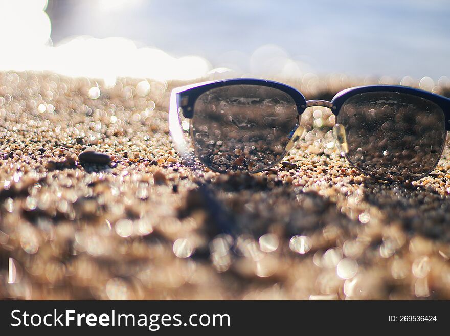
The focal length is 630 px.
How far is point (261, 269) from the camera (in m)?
0.19
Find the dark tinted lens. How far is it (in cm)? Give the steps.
Location: (393, 134)
Edge pixels: (337, 118), (442, 147)
Size in the image = √((442 − 337)² + (147 − 118)²) = 109 px
Physical size ≈ 5.1 cm
Depth = focal length × physical size ÷ size in the image = 630 × 5.1 ÷ 109 = 29.5 cm
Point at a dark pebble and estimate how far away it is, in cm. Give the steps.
Location: (94, 157)
Edge pixels: (78, 156), (110, 159)
Size in the image = √((110 − 78)² + (159 − 156)²) = 32 px
Physical size ≈ 1.4 cm
Depth = focal length × physical size ÷ size in the image = 630 × 1.4 ÷ 32 = 27.6 cm
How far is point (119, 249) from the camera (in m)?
0.19
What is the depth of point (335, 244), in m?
0.20
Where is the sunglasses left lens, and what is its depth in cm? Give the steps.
Location: (243, 127)
Edge pixels: (193, 137), (298, 115)
Size in the image = √((298 − 193)² + (137 − 115)²) = 107 px
Physical size ≈ 5.0 cm
Depth = focal length × physical size ÷ size in the image = 630 × 5.0 ÷ 107 = 29.4 cm
